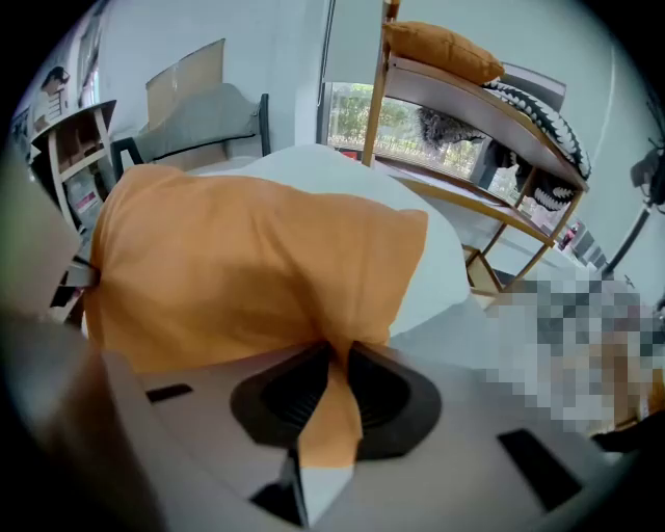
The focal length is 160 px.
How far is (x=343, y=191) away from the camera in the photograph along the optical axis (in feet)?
0.774

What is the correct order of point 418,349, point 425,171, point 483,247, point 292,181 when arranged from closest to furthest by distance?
point 418,349 → point 292,181 → point 425,171 → point 483,247

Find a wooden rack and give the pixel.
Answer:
(473, 115)

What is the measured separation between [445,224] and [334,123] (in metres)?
0.839

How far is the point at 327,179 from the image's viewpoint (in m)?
0.240

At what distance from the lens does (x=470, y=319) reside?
204 millimetres

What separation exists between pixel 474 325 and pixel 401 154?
86.3cm

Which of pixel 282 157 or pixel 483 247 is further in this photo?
pixel 483 247

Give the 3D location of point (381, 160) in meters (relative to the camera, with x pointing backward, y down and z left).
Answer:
(-0.478, -0.370, -0.153)

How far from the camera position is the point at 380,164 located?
0.462m

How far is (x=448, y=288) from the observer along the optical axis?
0.220 m

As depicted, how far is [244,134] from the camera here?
43.2cm

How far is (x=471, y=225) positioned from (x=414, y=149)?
496mm

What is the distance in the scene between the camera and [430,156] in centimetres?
66.9

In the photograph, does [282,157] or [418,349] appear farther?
[282,157]

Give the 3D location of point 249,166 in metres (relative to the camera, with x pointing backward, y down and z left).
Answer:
(-0.265, -0.204, 0.179)

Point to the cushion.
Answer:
(250, 265)

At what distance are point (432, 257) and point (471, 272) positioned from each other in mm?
687

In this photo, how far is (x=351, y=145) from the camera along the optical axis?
704 millimetres
